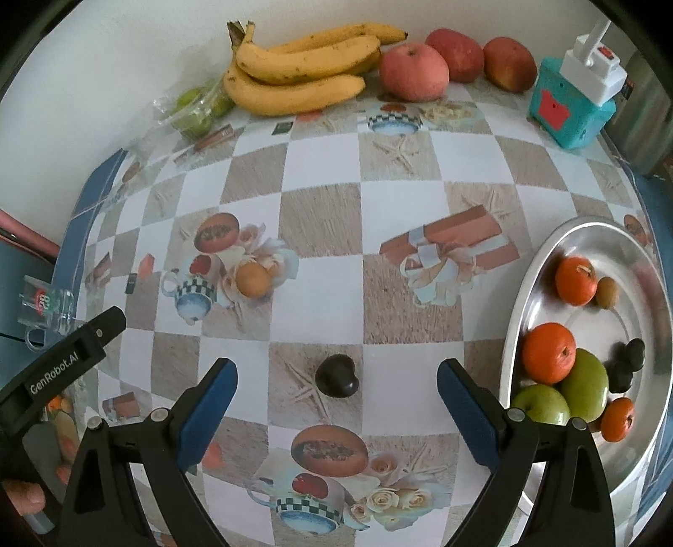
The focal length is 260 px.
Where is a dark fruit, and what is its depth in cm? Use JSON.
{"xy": [337, 381], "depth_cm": 14.0}
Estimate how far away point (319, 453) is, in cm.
14.7
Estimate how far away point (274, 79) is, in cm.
19.6
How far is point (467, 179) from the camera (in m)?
0.171
